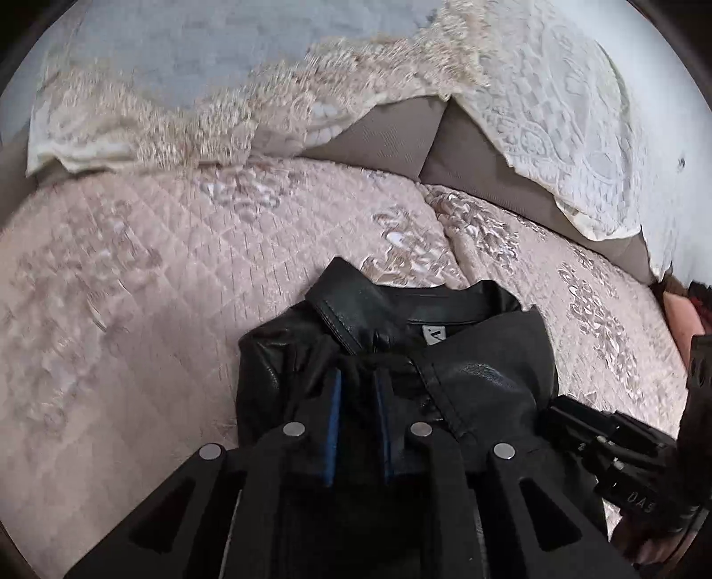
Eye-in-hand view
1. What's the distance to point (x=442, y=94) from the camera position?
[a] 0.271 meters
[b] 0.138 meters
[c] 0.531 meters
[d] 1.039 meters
a
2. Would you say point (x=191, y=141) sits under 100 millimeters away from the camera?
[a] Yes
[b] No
b
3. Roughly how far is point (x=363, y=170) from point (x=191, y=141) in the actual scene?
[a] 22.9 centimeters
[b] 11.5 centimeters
a
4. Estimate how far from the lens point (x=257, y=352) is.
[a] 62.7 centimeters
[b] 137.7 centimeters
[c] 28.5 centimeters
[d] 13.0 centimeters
d
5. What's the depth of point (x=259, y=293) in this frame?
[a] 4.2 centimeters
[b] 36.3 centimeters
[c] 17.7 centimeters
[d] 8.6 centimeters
c
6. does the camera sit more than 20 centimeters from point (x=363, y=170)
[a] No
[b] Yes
b
